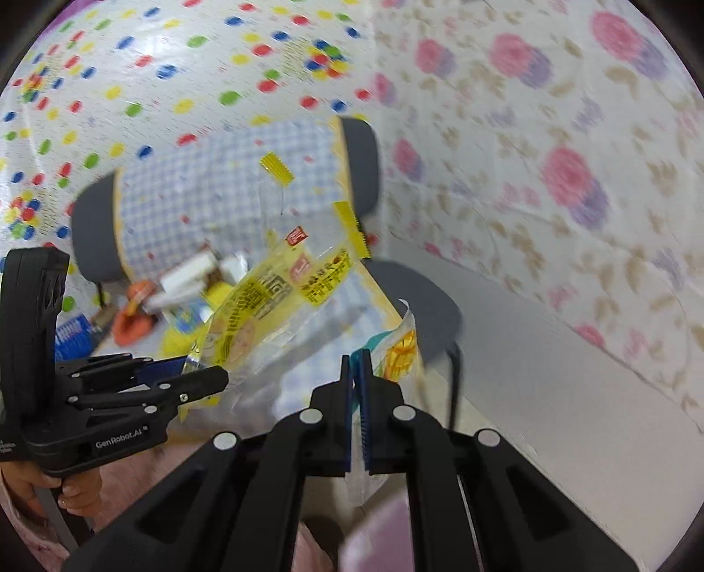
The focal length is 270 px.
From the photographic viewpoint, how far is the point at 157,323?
0.41 meters

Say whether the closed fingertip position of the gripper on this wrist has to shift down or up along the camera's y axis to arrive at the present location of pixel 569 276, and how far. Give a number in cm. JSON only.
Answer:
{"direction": "up", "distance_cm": 7.7}

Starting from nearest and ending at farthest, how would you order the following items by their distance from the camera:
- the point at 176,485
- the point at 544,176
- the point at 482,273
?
the point at 176,485 → the point at 544,176 → the point at 482,273

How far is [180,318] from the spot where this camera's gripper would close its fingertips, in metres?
0.32

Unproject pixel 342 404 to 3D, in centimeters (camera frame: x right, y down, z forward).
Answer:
(-0.3, 3.6, 8.6)

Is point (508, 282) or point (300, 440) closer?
point (300, 440)

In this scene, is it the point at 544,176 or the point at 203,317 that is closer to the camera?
the point at 203,317

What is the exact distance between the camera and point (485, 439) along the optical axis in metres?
0.06

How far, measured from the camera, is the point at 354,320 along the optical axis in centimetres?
39.5

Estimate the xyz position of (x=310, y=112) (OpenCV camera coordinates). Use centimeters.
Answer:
(-11.8, -53.4, 65.0)

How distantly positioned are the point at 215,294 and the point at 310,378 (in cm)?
19.2

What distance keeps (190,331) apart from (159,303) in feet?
0.42

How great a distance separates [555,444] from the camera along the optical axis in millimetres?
458

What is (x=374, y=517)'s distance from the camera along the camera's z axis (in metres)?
0.29

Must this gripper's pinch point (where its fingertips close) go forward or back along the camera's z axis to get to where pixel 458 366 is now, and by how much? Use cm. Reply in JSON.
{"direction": "forward", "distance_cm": 24.1}

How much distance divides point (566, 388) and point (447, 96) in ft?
2.39

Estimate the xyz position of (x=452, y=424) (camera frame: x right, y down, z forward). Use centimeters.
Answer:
(18.4, 23.2, 43.4)

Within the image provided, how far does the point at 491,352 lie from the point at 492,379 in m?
0.08

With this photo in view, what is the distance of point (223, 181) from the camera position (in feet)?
1.67

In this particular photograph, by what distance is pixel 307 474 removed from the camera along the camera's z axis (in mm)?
65

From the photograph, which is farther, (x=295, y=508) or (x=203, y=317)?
(x=203, y=317)

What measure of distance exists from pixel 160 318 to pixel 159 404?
1.357ft

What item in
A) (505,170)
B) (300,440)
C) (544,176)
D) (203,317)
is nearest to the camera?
(300,440)

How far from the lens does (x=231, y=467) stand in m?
0.05

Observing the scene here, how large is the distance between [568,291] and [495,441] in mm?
507

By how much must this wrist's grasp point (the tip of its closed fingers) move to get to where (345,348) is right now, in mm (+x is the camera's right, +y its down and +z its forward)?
(-9, 28, 211)

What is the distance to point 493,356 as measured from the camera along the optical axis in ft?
2.07
